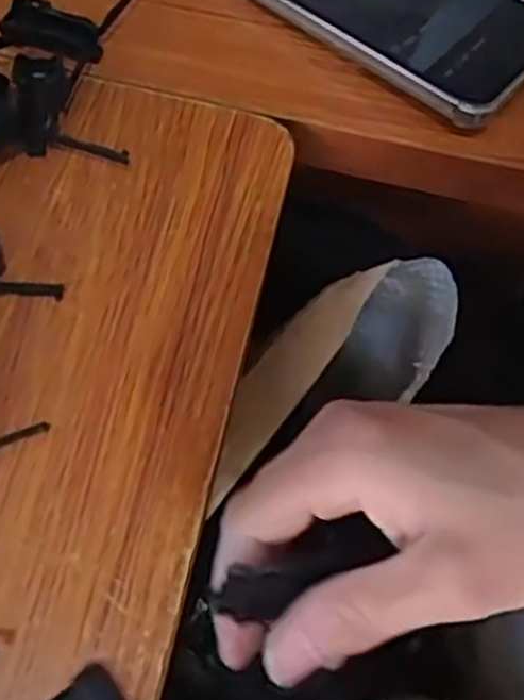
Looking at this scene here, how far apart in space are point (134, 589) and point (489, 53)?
271 mm

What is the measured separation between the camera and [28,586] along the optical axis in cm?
26.2

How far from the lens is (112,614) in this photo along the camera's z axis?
0.263 metres

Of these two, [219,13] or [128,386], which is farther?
[219,13]

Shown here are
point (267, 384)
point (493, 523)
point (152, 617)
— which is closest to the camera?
point (493, 523)

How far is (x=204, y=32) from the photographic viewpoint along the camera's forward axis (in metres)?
0.366

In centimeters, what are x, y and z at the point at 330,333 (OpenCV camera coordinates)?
(3.0, -0.8, 35.2)

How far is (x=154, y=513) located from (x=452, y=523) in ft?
0.356

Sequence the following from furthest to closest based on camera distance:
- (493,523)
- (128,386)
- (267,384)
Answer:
(267,384) → (128,386) → (493,523)

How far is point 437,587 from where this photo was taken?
0.211 meters

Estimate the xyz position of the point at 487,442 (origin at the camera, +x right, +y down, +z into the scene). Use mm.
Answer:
(58, 23, 214)

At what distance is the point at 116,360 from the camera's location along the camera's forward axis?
0.296 m

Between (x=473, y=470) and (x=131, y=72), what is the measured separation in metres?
0.242

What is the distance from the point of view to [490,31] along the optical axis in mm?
357

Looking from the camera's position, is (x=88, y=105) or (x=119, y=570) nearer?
(x=119, y=570)

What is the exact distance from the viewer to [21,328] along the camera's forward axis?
0.295 meters

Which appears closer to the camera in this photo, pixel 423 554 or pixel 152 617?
pixel 423 554

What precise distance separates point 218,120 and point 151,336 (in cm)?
10.9

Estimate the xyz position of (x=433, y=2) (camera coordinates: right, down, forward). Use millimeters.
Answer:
(81, -164, 362)

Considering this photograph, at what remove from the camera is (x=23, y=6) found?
0.348m

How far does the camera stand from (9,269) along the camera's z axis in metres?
0.303

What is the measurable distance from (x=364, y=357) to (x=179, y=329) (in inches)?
5.80

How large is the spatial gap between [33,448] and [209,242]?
108mm
